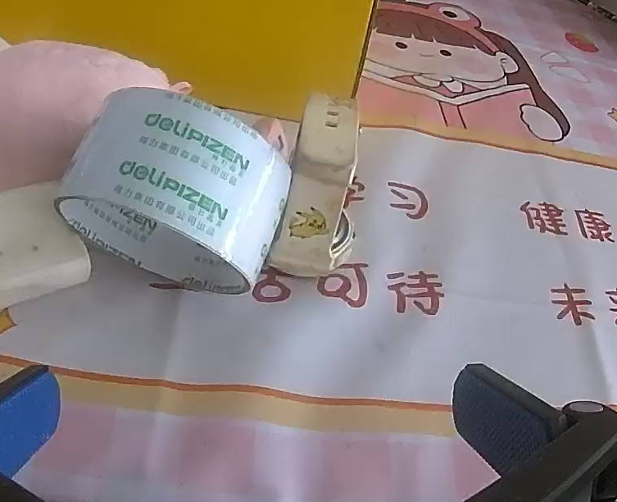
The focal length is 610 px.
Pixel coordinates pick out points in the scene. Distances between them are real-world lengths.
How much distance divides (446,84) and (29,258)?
12.52 inches

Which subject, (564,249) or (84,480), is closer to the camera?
(84,480)

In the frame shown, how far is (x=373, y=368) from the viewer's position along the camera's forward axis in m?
0.254

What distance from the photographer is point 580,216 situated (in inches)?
13.81

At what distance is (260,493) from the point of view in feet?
0.683

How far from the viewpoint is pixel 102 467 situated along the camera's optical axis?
0.666 ft

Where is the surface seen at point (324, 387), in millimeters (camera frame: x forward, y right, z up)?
(244, 7, -55)

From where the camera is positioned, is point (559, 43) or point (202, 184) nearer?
point (202, 184)

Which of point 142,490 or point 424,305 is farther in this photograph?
point 424,305

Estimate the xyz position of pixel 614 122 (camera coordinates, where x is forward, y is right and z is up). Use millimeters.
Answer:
(445, 251, 100)

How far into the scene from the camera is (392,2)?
0.518 meters

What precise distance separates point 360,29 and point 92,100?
5.89 inches

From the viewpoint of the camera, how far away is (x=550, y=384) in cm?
26.2

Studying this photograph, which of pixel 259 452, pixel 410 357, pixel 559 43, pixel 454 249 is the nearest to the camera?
pixel 259 452

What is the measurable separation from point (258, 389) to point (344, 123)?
0.355 ft

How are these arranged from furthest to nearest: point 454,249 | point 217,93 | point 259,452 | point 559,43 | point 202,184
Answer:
point 559,43
point 217,93
point 454,249
point 259,452
point 202,184

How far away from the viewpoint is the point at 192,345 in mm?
246

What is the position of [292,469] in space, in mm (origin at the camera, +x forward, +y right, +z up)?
(217, -5, -81)

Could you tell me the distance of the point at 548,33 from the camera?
547mm

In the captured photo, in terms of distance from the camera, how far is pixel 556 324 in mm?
288

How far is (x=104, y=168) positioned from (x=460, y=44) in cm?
38.0

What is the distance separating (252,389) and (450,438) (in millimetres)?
83

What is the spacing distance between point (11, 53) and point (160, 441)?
183 mm
